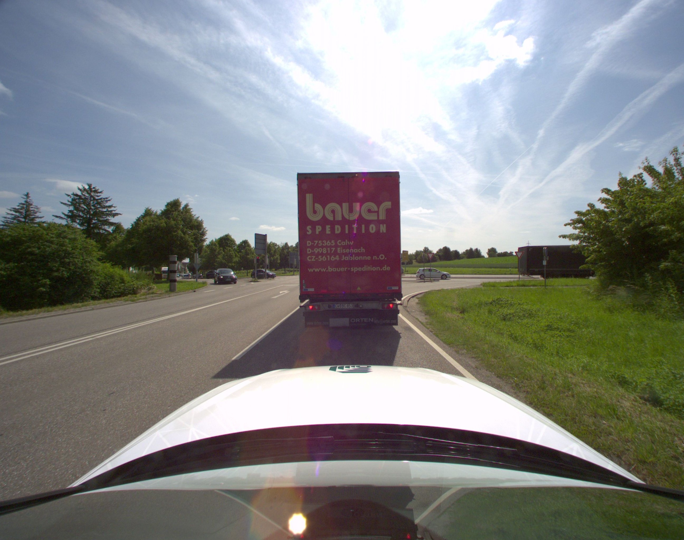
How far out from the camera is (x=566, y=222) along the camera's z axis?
12.1 metres

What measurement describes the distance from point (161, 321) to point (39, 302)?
1105 centimetres

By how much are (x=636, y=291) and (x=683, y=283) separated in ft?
3.35

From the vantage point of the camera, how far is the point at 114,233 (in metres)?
46.4

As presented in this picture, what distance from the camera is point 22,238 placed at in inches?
516

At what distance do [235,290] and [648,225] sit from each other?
21.6 m

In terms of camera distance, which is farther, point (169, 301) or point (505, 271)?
point (505, 271)

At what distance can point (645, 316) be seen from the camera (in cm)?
706

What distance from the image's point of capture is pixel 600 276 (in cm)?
1144

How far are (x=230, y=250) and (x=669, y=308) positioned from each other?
81.5 metres

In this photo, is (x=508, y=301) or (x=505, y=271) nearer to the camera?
(x=508, y=301)

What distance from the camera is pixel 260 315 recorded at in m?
8.65

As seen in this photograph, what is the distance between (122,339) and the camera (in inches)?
225

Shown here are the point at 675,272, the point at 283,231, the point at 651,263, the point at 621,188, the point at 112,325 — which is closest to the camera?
the point at 283,231

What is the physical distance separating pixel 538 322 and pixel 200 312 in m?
11.1

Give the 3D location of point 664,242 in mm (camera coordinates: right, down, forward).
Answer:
(11509, -932, 9287)

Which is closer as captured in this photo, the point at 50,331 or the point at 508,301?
the point at 50,331

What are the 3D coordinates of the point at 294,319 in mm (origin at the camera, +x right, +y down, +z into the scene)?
(-1566, 1520, 7704)

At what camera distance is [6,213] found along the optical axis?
43319 mm

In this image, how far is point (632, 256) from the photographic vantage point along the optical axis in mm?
10180

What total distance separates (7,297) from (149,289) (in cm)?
655

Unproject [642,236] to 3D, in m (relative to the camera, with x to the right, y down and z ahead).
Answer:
(11.51, -1.23, 9.95)

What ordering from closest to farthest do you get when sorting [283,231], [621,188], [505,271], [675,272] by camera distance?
[283,231], [675,272], [621,188], [505,271]
